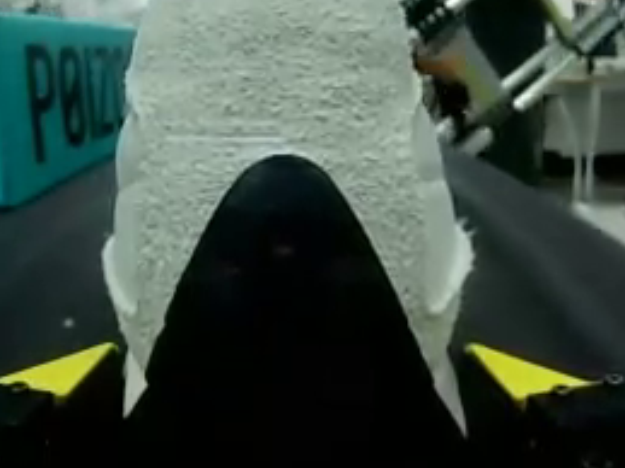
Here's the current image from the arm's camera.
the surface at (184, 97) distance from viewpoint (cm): 8.6
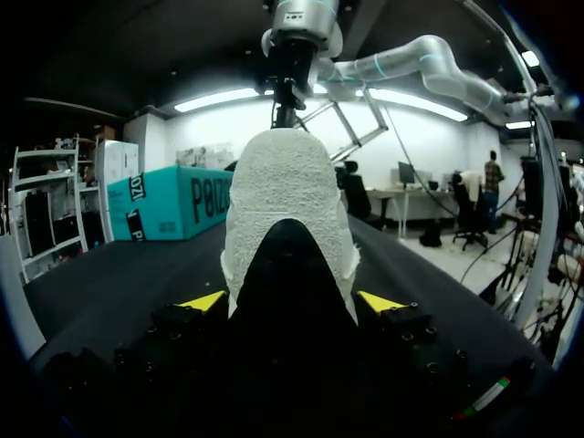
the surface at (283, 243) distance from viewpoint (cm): 8.2
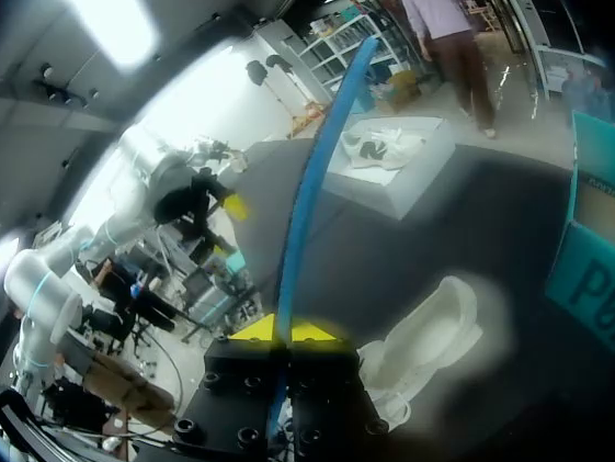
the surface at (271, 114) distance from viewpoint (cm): 424.6
